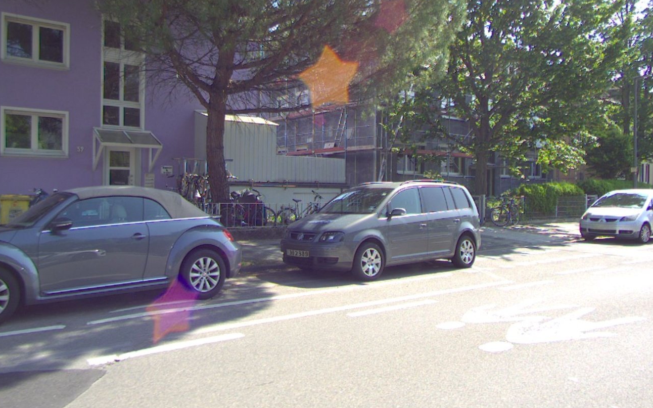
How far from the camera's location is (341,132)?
25.3m

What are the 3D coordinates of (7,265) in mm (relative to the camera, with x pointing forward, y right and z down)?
(5099, -3462, 652)

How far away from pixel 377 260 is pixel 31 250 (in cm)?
520

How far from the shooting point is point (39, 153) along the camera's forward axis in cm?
1449

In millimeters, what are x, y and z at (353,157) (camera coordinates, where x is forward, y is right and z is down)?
(24315, 1261, -2147)

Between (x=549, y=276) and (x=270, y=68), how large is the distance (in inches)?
261

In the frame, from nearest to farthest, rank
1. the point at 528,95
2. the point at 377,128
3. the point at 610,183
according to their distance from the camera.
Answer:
the point at 528,95 → the point at 377,128 → the point at 610,183

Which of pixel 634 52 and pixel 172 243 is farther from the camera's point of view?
pixel 634 52

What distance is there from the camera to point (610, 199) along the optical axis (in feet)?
52.8

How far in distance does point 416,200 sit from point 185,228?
4.53 meters

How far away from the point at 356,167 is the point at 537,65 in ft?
29.3

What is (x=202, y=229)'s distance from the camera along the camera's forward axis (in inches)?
262

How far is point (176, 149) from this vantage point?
1744 centimetres

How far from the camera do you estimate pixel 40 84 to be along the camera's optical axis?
14.5 m

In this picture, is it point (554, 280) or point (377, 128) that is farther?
point (377, 128)

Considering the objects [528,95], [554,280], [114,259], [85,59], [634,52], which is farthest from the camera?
[634,52]

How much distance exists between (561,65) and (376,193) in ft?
38.0

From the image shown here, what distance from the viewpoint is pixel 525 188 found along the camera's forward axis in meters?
21.0

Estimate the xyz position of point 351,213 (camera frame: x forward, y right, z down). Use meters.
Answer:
(8.36, 0.40, 0.15)

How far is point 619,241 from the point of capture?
1396 centimetres

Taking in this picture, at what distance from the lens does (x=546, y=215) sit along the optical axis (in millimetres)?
21707

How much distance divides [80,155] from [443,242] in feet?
38.6
